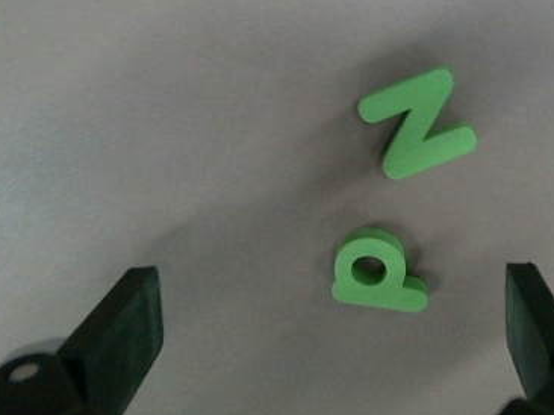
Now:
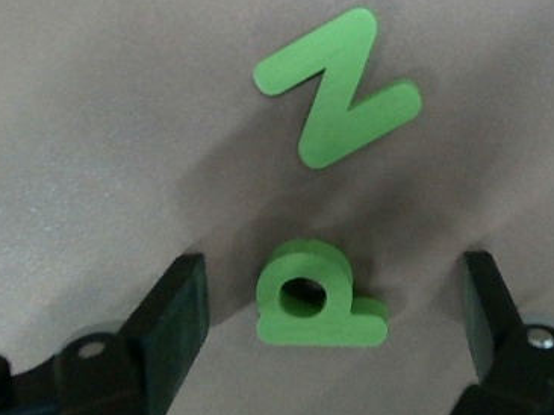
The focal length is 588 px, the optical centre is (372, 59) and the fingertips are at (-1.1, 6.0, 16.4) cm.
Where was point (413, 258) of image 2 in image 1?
[453, 251]
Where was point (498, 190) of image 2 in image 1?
[523, 211]
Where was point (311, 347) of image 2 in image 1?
[369, 307]
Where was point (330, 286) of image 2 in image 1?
[390, 264]
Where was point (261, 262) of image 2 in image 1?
[340, 240]
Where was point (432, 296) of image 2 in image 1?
[462, 280]
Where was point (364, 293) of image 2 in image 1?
[412, 272]
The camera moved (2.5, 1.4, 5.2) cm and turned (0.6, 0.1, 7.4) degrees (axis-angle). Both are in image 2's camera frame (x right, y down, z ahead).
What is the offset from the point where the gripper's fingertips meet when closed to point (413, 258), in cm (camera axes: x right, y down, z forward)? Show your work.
Same point in image 1: (453, 251)
Lens distortion: small
Without the rotation = (453, 251) rotated by (-0.6, -0.1, -7.4) degrees = (477, 246)
Parallax in x = 477 - 413 = 64 px
Pixels from centre = 477 - 372 = 105 px
Depth = (focal length * move right - pixels from centre * move ahead) / parallax = (588 * 2.5 - 105 * 5.2) / 64 = (1470 - 546) / 64 = 924 / 64 = 14.4 cm
Right of the camera = (x - centre x) * depth / focal length = (413 - 372) * 14.4 / 588 = 1.0 cm
Down from the camera = (y - centre y) * depth / focal length = (258 - 59) * 14.4 / 588 = 4.9 cm
Offset = (right, down, depth) - fingertips = (1.0, 4.9, 14.4) - (-1.1, 6.0, 16.4) = (2.1, -1.1, -2.0) cm
Between the fingers? maybe
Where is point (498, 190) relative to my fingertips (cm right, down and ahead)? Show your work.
Same point in image 1: (523, 211)
Lens distortion: small
Without the rotation = (523, 211) rotated by (-0.6, -0.1, -7.4) degrees = (541, 197)
Parallax in x = 541 - 498 = 43 px
Pixels from centre = 541 - 372 = 169 px
Depth = (focal length * move right - pixels from centre * move ahead) / parallax = (588 * 2.5 - 169 * 5.2) / 43 = (1470 - 878.8) / 43 = 591.2 / 43 = 13.7 cm
Right of the camera = (x - centre x) * depth / focal length = (498 - 372) * 13.7 / 588 = 2.9 cm
Down from the camera = (y - centre y) * depth / focal length = (190 - 59) * 13.7 / 588 = 3.1 cm
Offset = (right, down, depth) - fingertips = (2.9, 3.1, 13.7) - (-1.1, 6.0, 16.4) = (4.0, -2.9, -2.7) cm
Between the fingers? no
